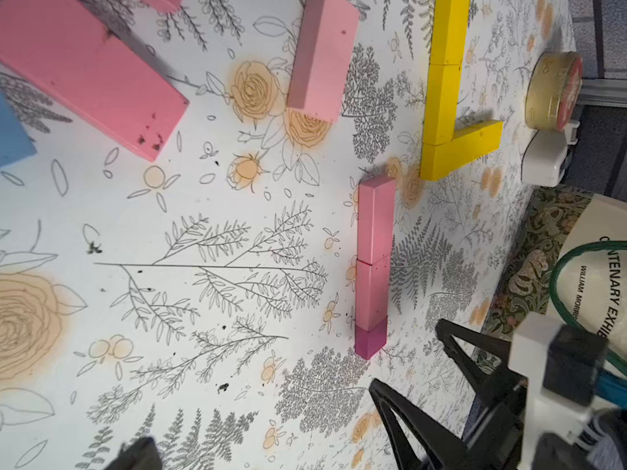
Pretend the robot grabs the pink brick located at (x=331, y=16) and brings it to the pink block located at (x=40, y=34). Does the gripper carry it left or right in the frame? left
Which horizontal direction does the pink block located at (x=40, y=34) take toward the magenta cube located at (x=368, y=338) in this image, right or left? right
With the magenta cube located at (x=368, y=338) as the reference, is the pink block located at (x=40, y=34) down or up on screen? up
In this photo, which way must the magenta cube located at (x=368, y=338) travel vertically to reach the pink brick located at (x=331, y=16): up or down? up
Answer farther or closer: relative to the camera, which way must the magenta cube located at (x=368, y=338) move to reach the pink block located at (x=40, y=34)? closer
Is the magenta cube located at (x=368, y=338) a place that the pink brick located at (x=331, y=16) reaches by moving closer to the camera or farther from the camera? farther
